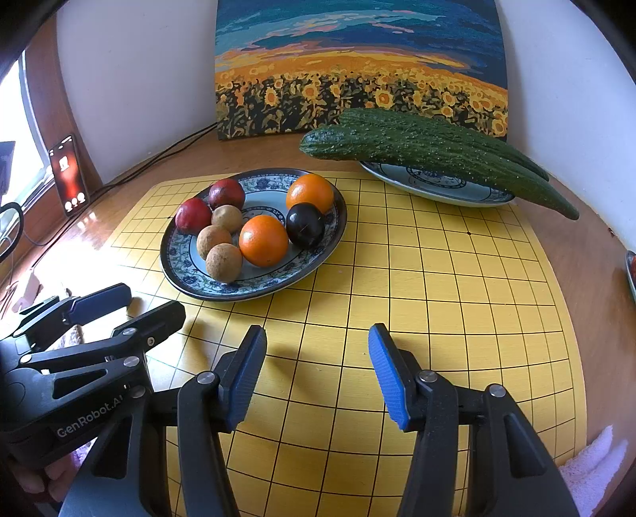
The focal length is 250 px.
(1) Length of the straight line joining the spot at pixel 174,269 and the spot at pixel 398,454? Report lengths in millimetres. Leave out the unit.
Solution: 177
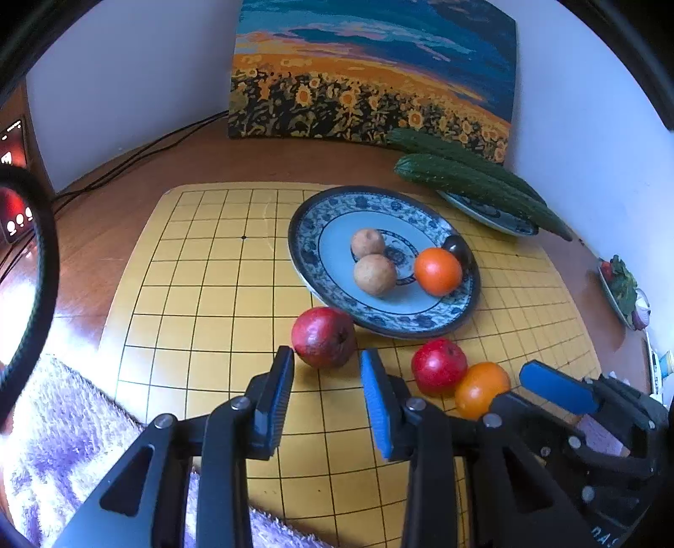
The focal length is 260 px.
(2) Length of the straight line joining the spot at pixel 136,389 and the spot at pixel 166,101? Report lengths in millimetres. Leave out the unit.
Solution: 399
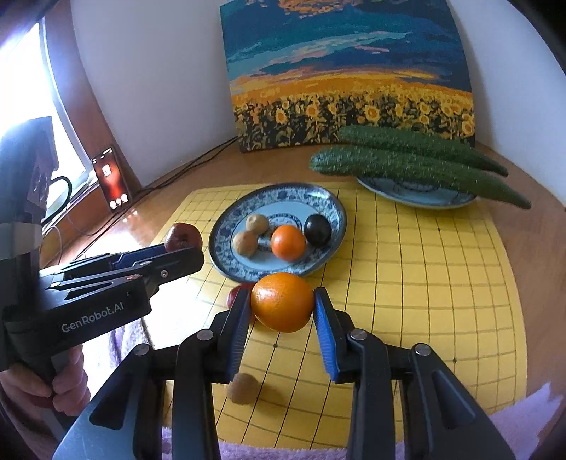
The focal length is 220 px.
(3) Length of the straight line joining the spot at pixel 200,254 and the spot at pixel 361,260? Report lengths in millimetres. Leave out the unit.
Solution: 137
